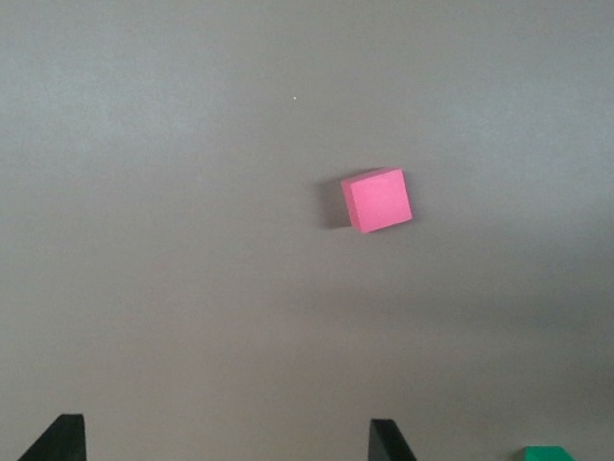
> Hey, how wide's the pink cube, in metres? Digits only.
0.068
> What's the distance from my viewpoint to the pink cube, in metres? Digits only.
0.543
